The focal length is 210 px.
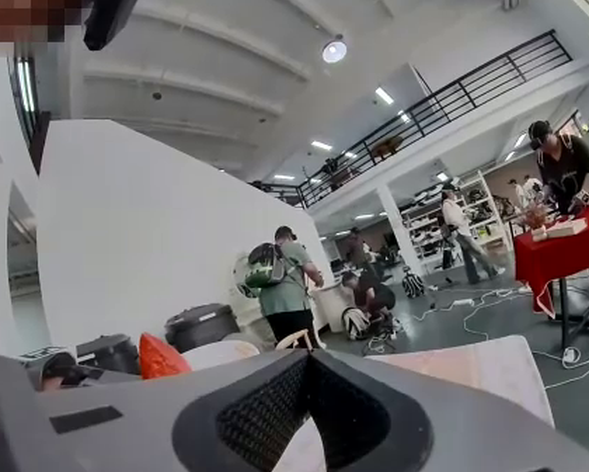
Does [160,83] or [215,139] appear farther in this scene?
[215,139]

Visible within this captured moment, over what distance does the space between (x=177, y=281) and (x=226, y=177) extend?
172.7 centimetres

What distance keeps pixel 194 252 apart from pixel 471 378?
260.4 cm

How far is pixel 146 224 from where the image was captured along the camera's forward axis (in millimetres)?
2098

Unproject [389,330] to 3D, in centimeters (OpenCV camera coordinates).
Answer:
(112.8, 114.0, 224.8)

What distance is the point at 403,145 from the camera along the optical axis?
4610mm

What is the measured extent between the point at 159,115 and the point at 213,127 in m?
1.690

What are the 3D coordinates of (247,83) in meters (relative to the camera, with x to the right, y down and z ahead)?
(-1.351, -4.214, 5.138)

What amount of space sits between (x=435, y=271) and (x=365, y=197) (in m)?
2.571

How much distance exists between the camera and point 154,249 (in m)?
2.070

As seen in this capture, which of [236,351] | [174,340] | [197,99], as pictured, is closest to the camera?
[236,351]

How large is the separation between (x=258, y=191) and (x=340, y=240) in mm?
5714

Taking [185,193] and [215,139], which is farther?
[215,139]

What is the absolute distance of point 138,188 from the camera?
2160 millimetres

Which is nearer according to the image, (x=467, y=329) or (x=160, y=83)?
(x=467, y=329)

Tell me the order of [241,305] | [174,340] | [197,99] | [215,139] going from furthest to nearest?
[215,139], [197,99], [241,305], [174,340]

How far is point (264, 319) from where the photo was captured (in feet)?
7.404

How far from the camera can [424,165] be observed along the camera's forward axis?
4.129m

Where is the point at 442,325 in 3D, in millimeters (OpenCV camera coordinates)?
(1568, 949, 1836)

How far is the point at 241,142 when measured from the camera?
7.004 metres

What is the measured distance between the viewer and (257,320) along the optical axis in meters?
2.189

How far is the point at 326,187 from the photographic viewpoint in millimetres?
6423

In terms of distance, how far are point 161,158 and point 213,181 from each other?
2.566ft
